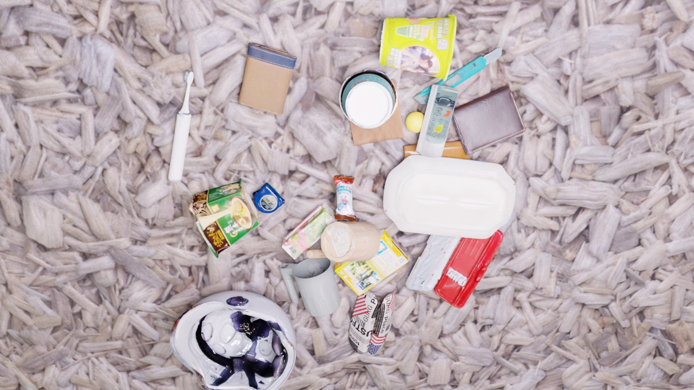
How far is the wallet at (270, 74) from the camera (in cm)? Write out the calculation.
Opposite edges: (273, 48), (257, 109)
Physical size ≈ 11.7 cm
Size in the image = √((273 - 257)² + (109 - 48)²) = 63 px
Focal length ≈ 500 px
Depth = focal length · physical size / size in the image = 500 · 11.7 / 63 = 92.9 cm
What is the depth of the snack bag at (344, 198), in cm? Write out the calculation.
Opposite edges: (344, 175), (345, 221)
Physical size ≈ 9.2 cm
Size in the image = √((345 - 344)² + (221 - 175)²) = 46 px
Depth = focal length · physical size / size in the image = 500 · 9.2 / 46 = 100.0 cm
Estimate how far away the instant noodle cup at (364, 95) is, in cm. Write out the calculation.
Opposite edges: (368, 69), (368, 129)
Physical size ≈ 10.6 cm
Size in the image = 129 - 69 = 60 px
Depth = focal length · physical size / size in the image = 500 · 10.6 / 60 = 88.3 cm
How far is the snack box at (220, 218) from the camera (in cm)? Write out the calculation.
Opposite edges: (199, 192), (226, 248)
Physical size ≈ 12.4 cm
Size in the image = √((226 - 199)² + (248 - 192)²) = 62 px
Depth = focal length · physical size / size in the image = 500 · 12.4 / 62 = 100.0 cm
